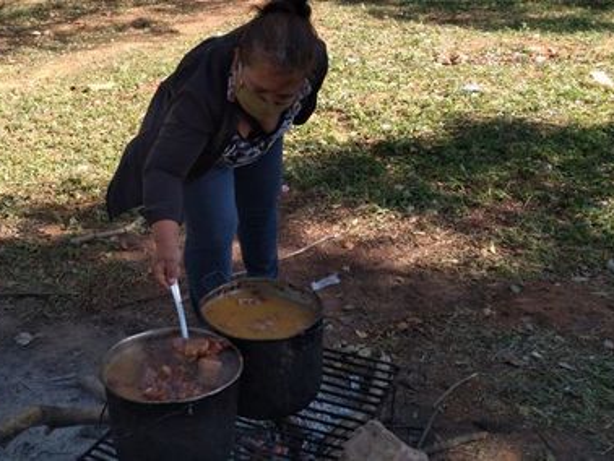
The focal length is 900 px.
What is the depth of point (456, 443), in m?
2.973
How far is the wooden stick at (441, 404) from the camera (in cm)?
315.3
